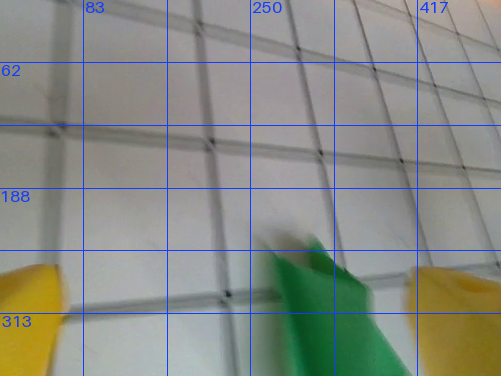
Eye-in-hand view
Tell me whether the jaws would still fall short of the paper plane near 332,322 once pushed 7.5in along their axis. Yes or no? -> No
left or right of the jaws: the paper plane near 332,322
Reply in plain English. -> Right, as far as I can tell.
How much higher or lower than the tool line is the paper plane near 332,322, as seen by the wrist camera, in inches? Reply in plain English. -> Go 5.5in down.
